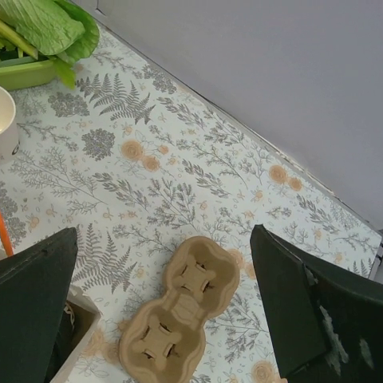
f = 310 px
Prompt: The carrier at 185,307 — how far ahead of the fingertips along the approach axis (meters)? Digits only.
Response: 0.079

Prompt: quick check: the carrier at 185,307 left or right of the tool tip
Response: right

